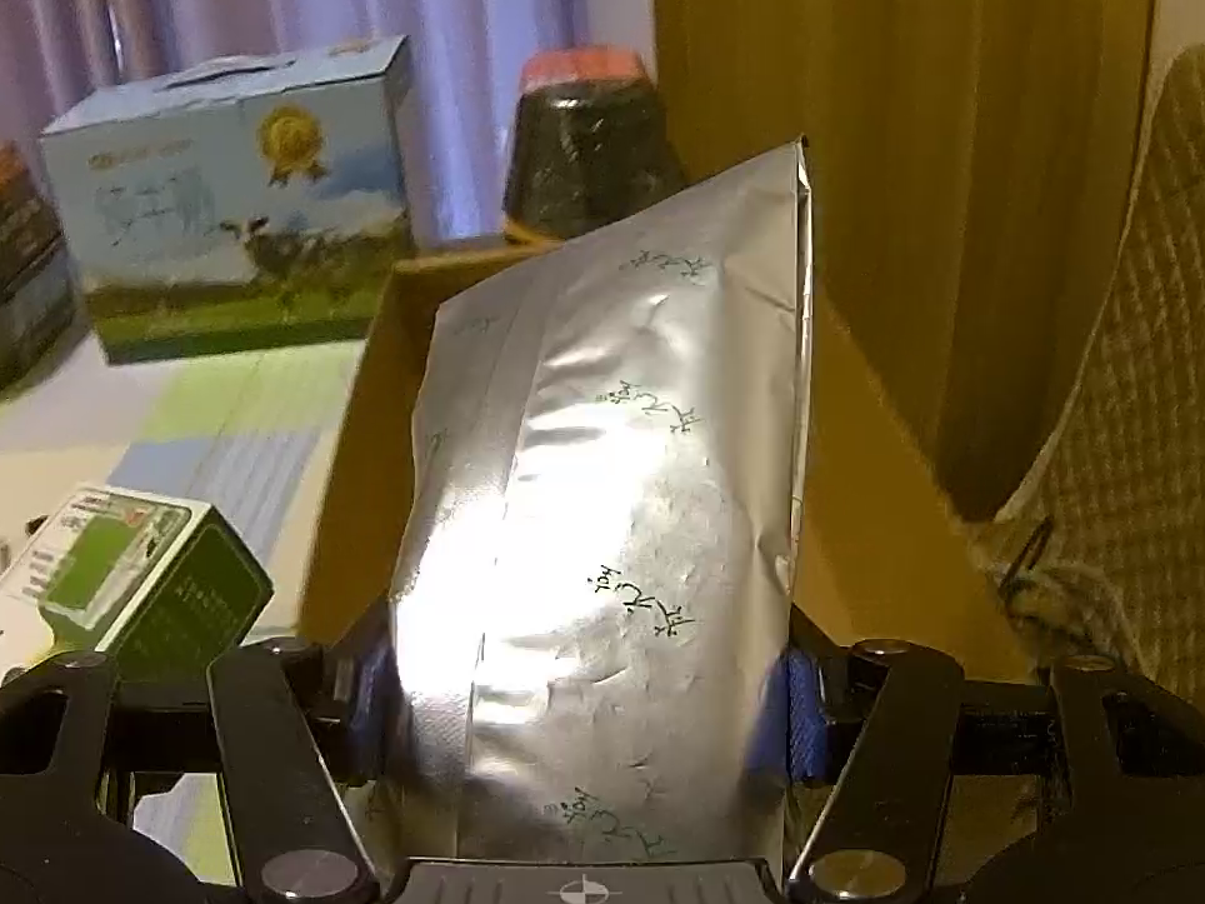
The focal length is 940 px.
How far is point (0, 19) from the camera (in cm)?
137.2
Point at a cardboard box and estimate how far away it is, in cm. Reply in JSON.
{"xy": [234, 205], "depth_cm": 62.3}
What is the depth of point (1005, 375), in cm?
95.8
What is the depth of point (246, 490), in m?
0.549
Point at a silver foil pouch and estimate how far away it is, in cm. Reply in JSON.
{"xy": [609, 425], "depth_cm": 12.4}
